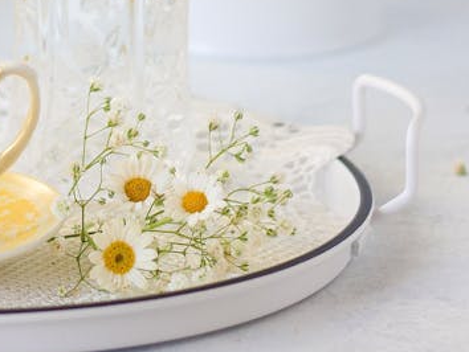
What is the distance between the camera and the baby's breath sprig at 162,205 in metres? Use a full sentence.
The baby's breath sprig at 162,205 lies at roughly 0.890 meters from the camera.
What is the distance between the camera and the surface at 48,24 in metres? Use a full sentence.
Looking through the camera, the surface at 48,24 is about 0.963 meters away.
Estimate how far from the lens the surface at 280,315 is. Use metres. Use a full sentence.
From the viewpoint of this photo, the surface at 280,315 is 0.874 meters away.
